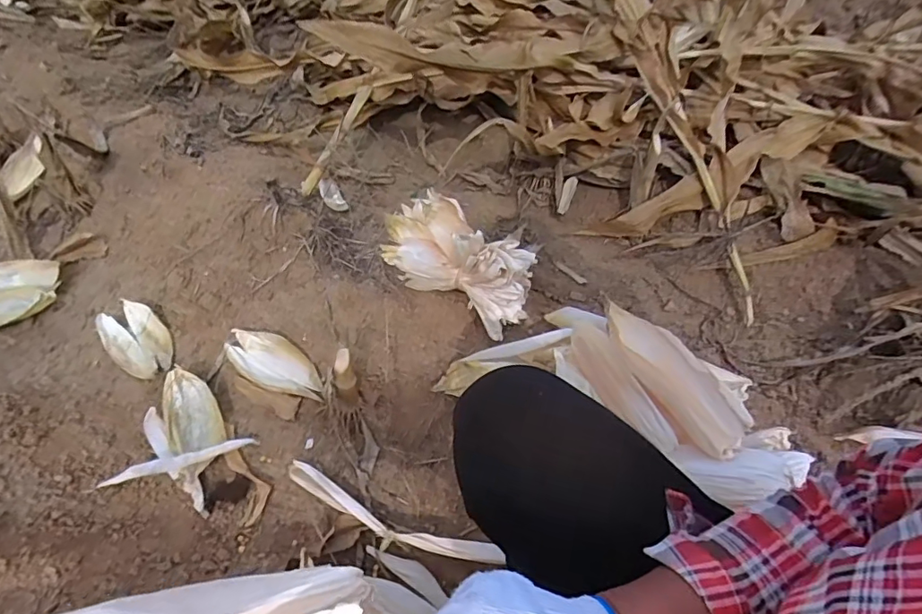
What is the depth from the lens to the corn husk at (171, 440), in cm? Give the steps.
Edge pixels: (176, 367), (99, 488)
Real size across the line of sight ≈ 23.9 cm
Size in the image = √((176 - 99)² + (488 - 367)²) = 143 px
Focal length ≈ 510 px
Depth = focal length × real size / size in the image = 510 × 23.9 / 143 = 85.2 cm
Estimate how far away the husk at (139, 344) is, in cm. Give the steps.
Edge pixels: (120, 299), (169, 370)
Real size across the line of sight ≈ 16.8 cm
Size in the image = √((169 - 120)² + (370 - 299)²) = 86 px
Depth = focal length × real size / size in the image = 510 × 16.8 / 86 = 99.6 cm
